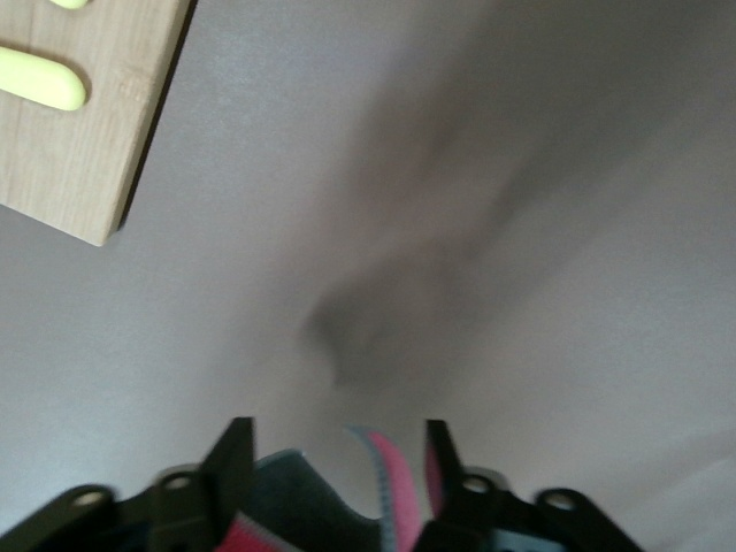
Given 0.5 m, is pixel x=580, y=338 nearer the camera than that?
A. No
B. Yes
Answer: B
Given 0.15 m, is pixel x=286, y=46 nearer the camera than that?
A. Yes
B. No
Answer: B
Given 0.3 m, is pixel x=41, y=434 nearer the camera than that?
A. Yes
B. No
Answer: B
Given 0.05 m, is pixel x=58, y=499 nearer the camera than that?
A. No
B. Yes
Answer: A
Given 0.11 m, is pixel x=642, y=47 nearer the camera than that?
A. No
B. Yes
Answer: A
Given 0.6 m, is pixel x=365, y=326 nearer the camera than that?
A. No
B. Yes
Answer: B
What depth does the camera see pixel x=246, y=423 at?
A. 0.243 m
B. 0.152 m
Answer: B
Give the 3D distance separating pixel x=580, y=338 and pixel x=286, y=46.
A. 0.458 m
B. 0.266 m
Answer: B
